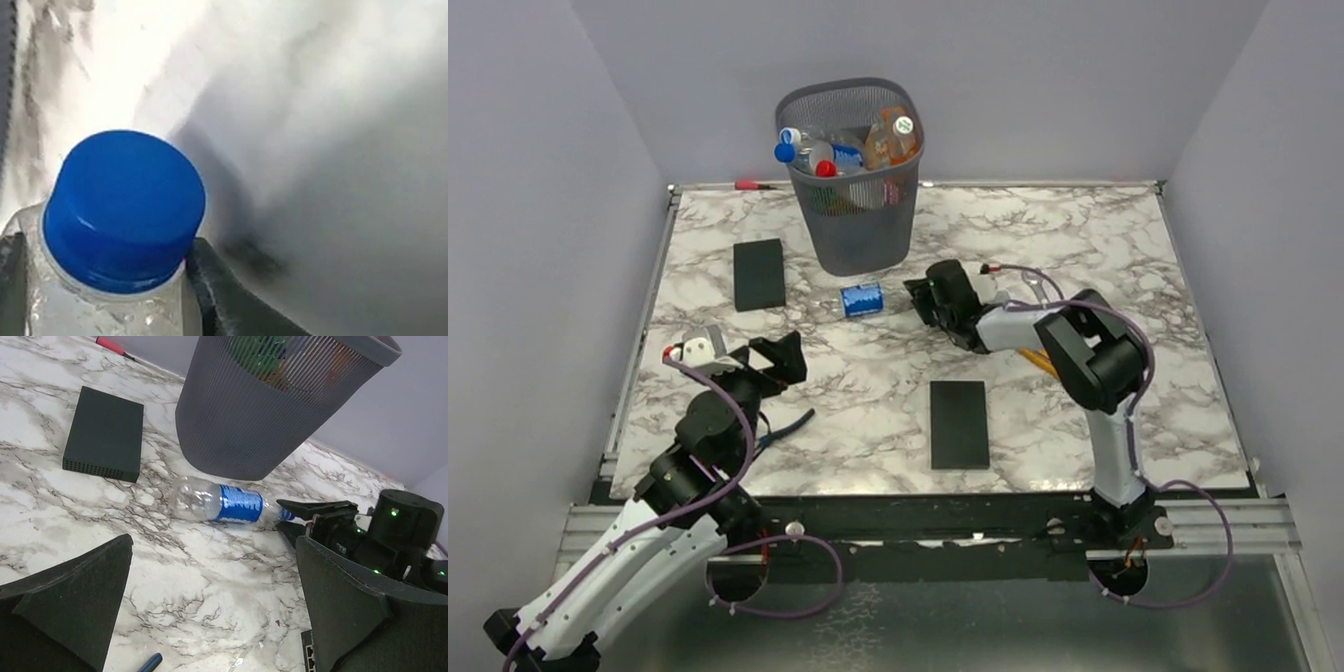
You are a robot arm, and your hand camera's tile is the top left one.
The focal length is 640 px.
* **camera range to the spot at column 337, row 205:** 5 in.
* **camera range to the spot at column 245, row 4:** 5 in.
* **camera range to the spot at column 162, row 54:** 6 in.
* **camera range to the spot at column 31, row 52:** 8 in.
